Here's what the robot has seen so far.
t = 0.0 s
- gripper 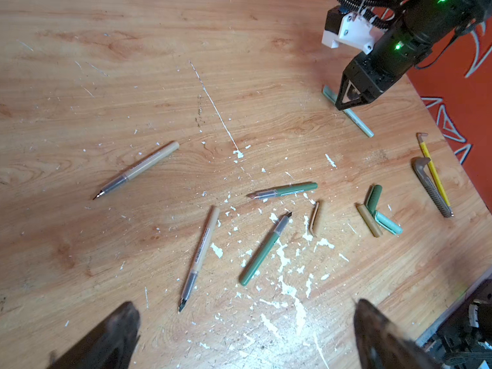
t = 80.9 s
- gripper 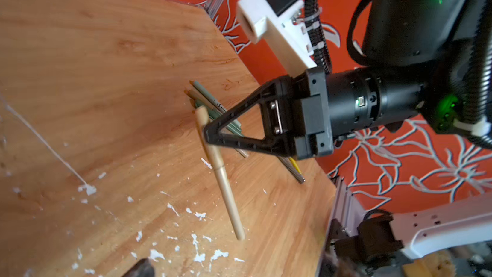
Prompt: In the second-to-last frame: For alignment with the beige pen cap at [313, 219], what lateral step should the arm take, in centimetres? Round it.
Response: Probably 12 centimetres to the right.

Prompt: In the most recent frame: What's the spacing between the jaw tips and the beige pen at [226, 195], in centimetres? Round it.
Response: Roughly 11 centimetres.

